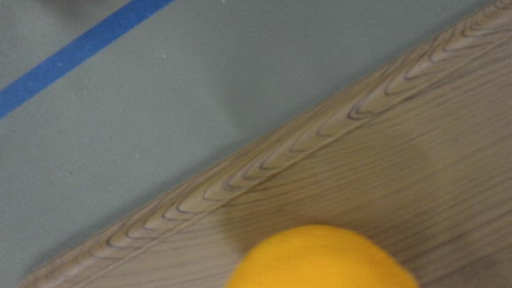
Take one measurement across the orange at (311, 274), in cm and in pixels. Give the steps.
Physical size ≈ 6.7 cm
Endpoints: (232, 274), (411, 274)
Size in the image = 411 − 232 = 179 px
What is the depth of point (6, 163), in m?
0.184
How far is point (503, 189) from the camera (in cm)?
17.1
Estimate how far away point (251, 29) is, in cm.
17.9
